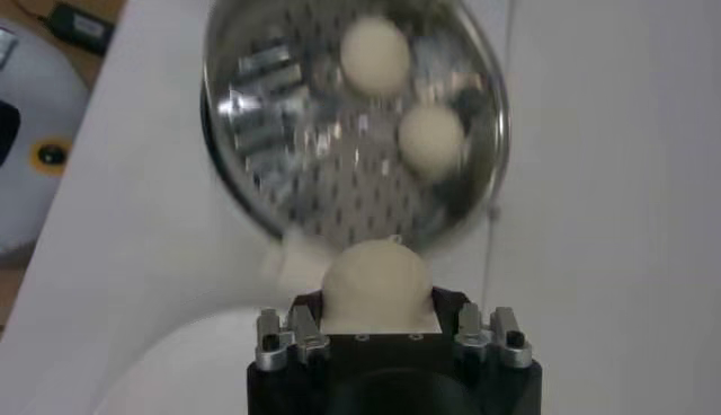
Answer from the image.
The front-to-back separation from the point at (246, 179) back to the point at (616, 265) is 12.1 centimeters.
